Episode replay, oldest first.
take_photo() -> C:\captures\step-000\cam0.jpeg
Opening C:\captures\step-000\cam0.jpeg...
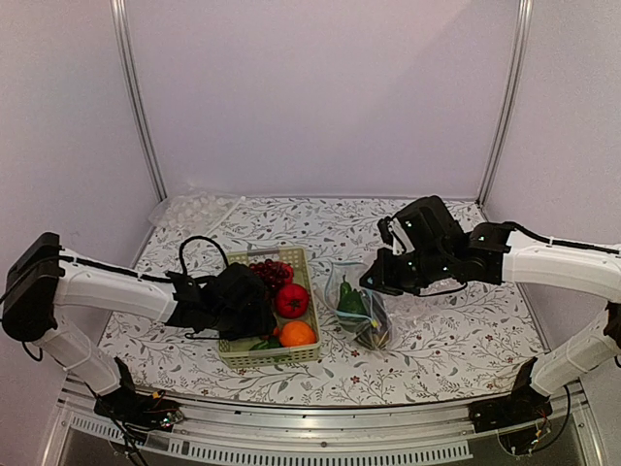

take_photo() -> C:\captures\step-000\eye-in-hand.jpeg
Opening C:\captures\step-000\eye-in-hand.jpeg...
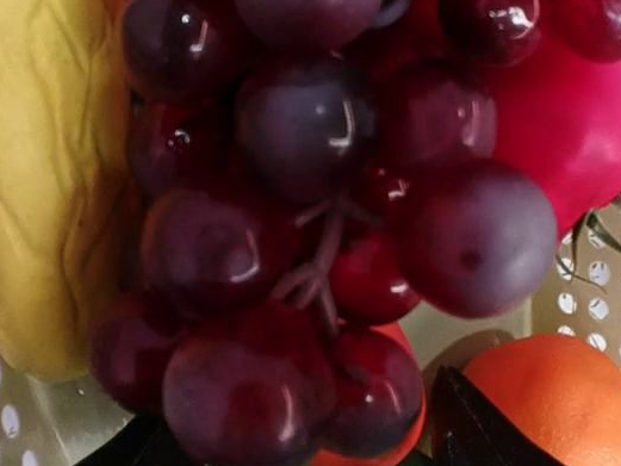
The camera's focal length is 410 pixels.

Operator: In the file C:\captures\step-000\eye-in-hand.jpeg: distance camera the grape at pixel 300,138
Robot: 4.8 cm
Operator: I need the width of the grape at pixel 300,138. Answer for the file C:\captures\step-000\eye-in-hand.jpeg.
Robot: 1.8 cm
